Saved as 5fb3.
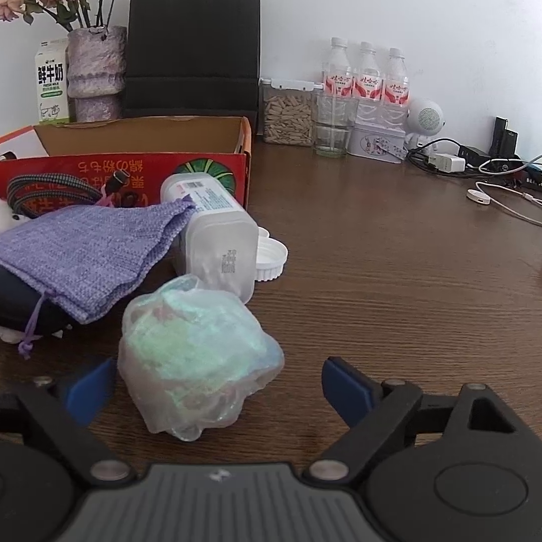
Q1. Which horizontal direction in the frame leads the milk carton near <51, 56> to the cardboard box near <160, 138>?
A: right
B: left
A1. A

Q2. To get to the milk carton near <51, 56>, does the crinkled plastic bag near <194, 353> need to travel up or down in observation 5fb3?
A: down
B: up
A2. B

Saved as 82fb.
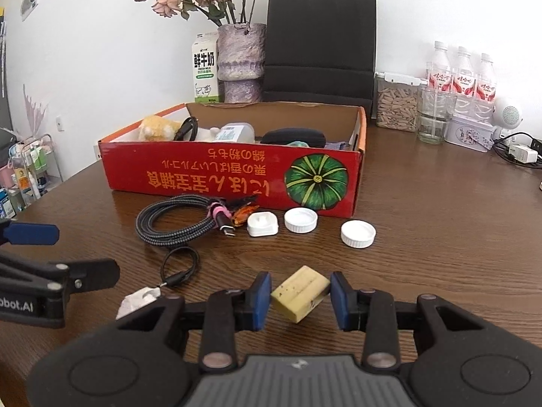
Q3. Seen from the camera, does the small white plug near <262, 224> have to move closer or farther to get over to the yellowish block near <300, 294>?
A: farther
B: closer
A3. B

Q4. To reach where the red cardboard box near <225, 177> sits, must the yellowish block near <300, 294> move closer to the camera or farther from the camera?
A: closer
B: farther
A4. B

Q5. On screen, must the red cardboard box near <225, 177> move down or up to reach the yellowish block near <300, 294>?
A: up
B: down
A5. B

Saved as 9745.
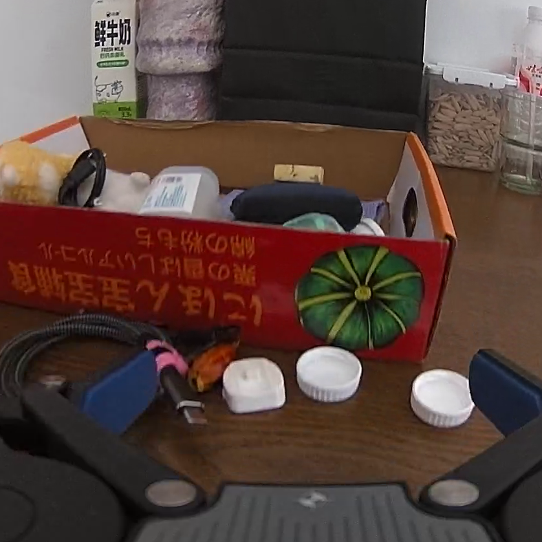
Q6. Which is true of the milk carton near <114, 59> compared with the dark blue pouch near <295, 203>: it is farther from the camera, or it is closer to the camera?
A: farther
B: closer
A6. A

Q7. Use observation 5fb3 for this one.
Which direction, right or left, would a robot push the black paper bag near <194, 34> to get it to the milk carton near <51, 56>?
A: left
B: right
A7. A

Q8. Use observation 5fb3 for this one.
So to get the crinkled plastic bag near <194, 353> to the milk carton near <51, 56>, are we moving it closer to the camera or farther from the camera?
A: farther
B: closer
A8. A

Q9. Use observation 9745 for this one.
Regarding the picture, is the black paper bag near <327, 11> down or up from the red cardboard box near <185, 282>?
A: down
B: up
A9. B

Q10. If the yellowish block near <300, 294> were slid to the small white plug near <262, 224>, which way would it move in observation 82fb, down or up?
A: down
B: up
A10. B

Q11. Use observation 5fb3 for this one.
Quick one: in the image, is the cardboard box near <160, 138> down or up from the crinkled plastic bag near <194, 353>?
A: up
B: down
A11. A

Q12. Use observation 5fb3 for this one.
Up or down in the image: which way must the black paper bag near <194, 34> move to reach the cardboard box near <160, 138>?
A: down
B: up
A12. A

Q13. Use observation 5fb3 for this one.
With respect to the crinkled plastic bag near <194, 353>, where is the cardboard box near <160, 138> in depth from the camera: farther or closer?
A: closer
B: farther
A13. B

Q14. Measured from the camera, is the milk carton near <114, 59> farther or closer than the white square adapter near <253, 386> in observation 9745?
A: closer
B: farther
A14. B

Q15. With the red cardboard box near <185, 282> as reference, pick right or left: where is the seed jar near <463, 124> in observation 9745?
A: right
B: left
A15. A

